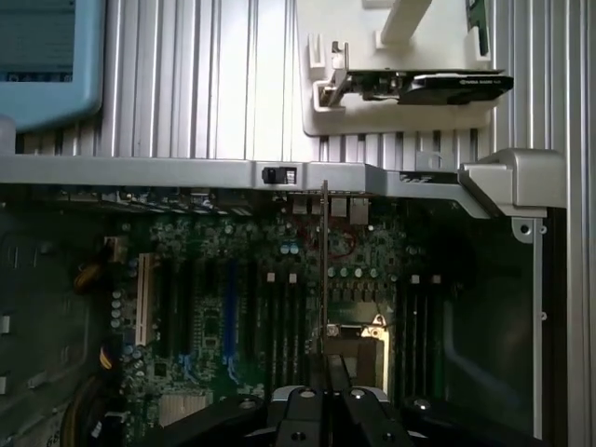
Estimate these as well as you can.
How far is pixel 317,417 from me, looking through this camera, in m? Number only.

0.093

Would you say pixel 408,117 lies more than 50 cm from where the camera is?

No.

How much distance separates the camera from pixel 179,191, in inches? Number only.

9.1

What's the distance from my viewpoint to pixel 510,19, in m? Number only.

0.398

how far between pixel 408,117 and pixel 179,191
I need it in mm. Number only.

258

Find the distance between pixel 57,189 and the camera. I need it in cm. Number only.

23.9

